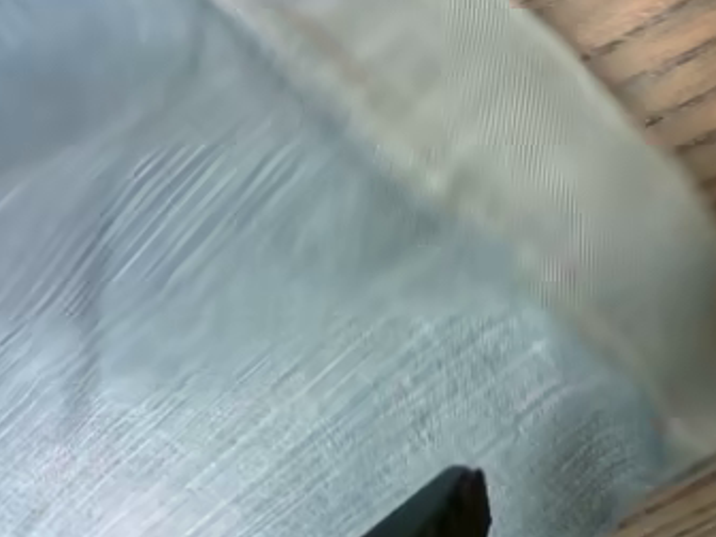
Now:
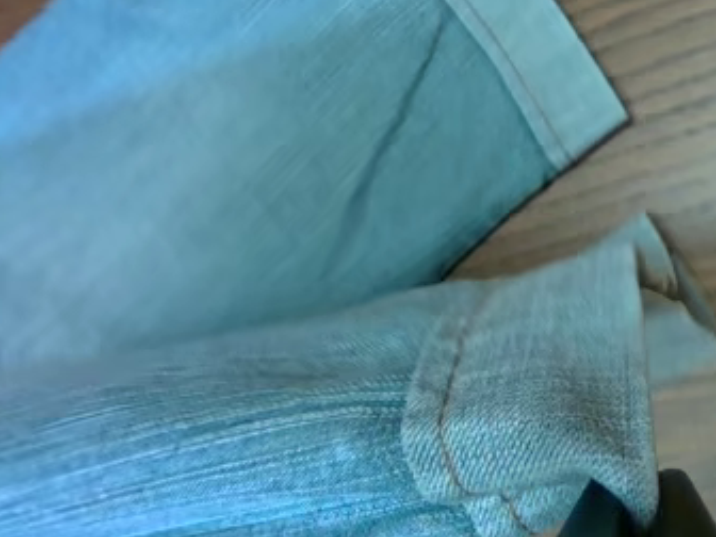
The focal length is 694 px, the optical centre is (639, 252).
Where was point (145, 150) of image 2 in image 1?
out of view
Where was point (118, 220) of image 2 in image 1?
out of view
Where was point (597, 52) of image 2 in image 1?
out of view
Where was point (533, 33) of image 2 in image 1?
out of view
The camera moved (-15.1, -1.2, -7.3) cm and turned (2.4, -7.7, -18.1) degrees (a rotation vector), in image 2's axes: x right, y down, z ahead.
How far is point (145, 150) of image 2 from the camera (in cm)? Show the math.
Match in image 1: out of view, so can't triangulate
Depth ~ 31.1 cm
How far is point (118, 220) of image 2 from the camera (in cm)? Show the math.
Match in image 1: out of view, so can't triangulate
Depth ~ 31.7 cm
